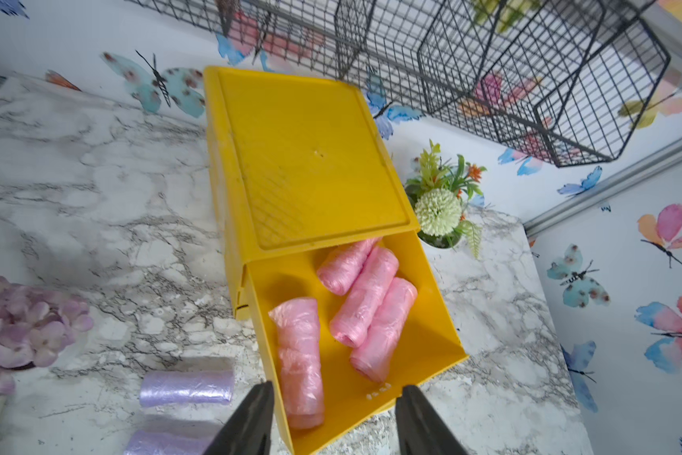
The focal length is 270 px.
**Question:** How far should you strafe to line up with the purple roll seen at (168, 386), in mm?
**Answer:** 193 mm left

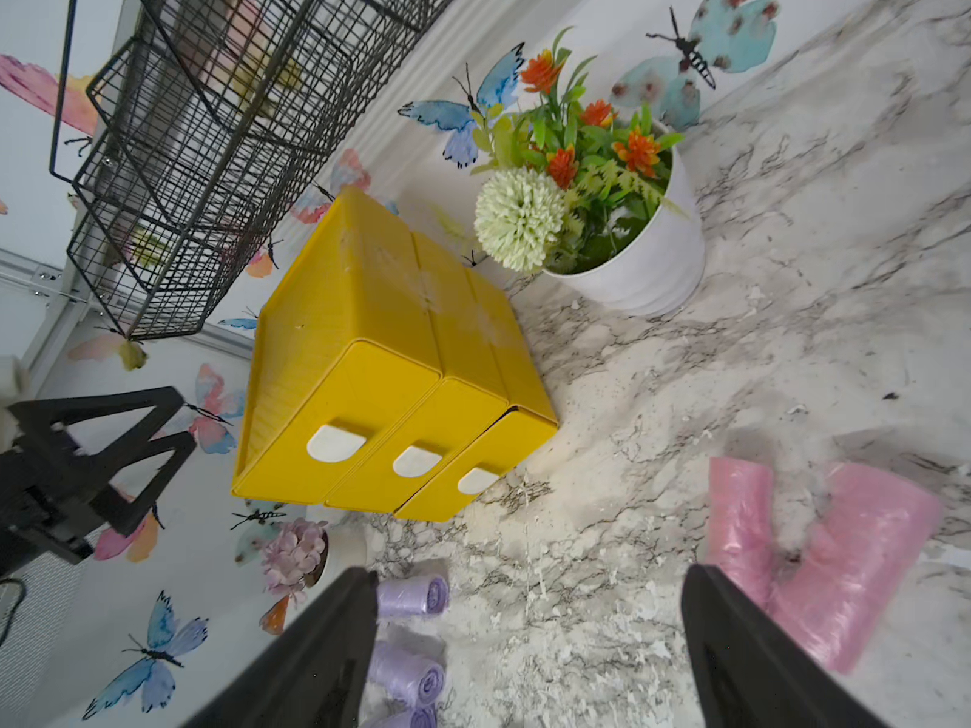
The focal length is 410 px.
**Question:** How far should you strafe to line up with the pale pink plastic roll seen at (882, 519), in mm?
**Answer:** 192 mm right

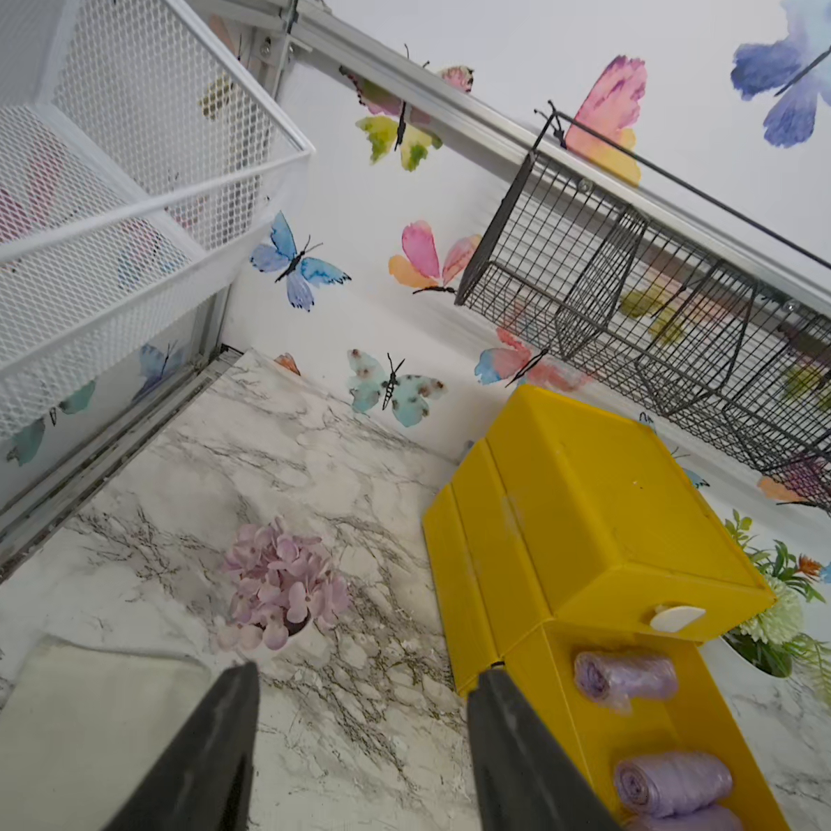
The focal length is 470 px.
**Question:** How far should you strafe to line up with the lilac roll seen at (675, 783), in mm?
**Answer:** 244 mm right

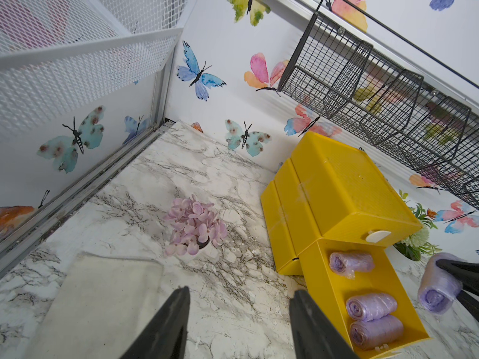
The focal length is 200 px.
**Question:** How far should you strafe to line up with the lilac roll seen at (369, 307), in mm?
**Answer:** 224 mm right

